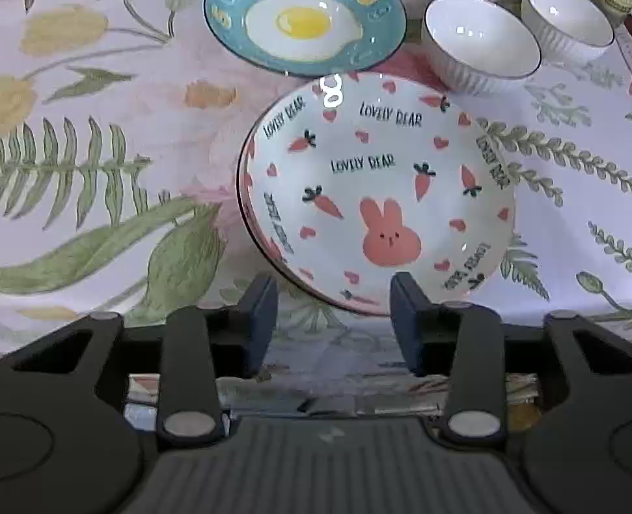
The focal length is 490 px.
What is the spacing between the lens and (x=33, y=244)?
1.075ft

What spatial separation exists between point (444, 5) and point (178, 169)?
0.964 ft

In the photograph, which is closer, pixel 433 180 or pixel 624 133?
pixel 433 180

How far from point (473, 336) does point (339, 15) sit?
45.0cm

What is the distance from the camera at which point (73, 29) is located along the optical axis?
41.4 cm

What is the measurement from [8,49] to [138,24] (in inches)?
5.71

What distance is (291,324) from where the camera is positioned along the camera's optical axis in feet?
1.106

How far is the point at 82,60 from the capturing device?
40.1 centimetres

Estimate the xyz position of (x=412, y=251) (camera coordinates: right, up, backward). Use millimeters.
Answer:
(69, 3, -346)

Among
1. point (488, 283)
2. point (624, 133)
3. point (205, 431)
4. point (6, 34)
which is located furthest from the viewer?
point (624, 133)

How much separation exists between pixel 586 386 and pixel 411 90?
0.353 metres

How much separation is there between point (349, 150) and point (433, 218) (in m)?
0.084

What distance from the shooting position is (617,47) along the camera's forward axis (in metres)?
0.527

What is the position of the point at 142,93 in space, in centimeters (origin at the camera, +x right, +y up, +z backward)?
(-15.5, 14.0, -39.3)

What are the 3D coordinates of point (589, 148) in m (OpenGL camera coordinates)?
(0.283, 0.103, -0.437)

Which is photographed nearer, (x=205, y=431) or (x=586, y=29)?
(x=205, y=431)

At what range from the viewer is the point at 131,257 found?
1.102 ft

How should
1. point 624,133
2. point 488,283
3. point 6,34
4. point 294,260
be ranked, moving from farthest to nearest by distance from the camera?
1. point 624,133
2. point 6,34
3. point 488,283
4. point 294,260

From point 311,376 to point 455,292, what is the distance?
0.473 ft

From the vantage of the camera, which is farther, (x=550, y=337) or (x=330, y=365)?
(x=330, y=365)

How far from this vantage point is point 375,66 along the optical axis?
403mm

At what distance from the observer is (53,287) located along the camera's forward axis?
319 millimetres

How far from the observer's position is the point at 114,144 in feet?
1.213
